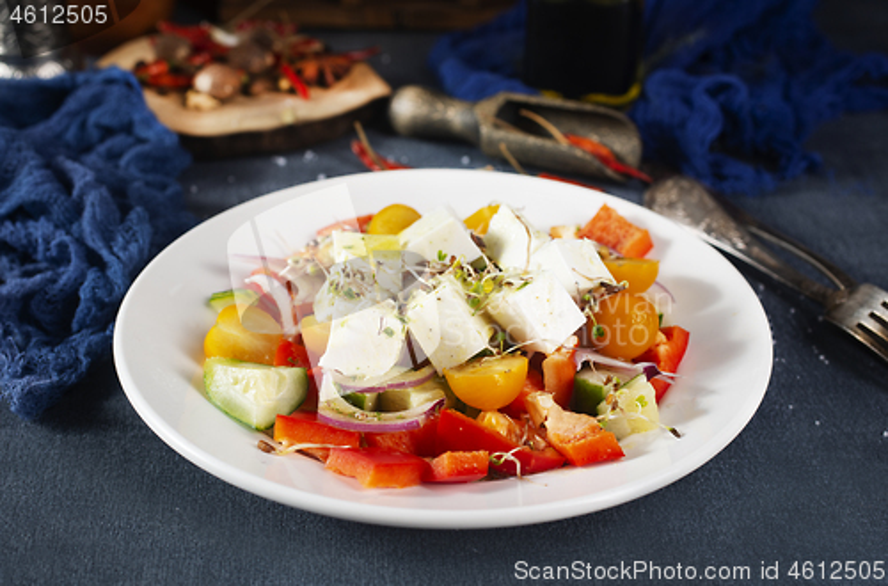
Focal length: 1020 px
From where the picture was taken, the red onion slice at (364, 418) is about 14.6 inches away.
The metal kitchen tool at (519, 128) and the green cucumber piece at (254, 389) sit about 12.8 inches from each other.
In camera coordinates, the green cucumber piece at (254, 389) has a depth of 14.7 inches.
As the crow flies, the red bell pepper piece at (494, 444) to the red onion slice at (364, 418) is 1.9 inches.
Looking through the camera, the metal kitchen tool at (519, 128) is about 25.4 inches away.
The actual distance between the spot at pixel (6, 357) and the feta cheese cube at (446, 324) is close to 7.5 inches.
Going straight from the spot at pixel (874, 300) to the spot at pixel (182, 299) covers 11.8 inches.
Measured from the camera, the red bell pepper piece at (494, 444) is 14.3 inches away.
